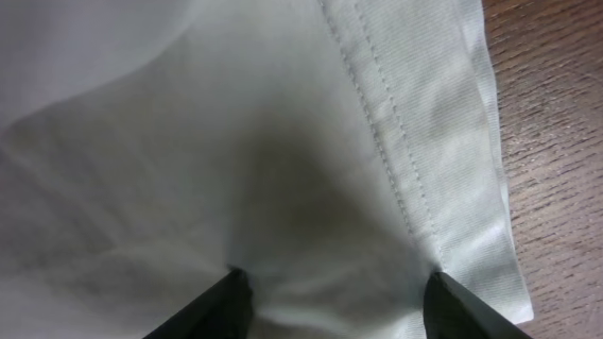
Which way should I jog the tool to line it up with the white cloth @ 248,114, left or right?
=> left
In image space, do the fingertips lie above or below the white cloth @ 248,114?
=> below
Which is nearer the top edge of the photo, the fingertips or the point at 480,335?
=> the fingertips
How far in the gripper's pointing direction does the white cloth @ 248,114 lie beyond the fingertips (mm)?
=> 7mm
